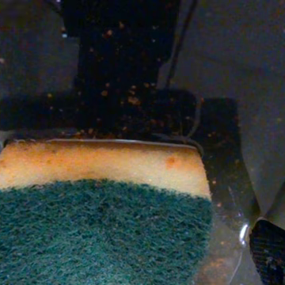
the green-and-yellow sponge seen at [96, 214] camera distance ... 6.2 cm
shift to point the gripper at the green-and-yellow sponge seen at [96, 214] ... left: 0.7 cm, then up: 3.0 cm
